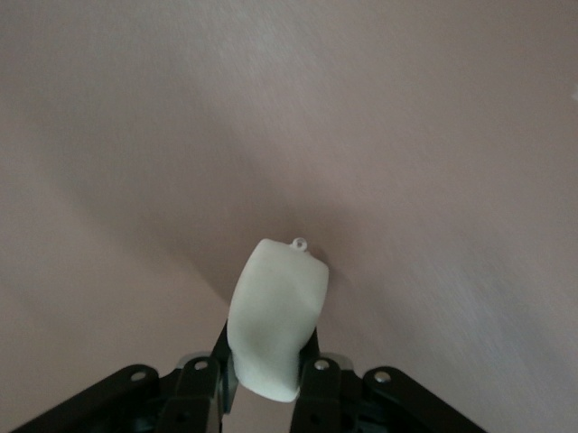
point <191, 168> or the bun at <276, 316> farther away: point <191, 168>
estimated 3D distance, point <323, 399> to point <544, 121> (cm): 15.3
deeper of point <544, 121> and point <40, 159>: point <40, 159>
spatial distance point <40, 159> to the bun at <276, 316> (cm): 15.8
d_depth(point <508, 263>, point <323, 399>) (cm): 7.5
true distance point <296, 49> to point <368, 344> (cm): 15.3
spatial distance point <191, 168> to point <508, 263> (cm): 16.4
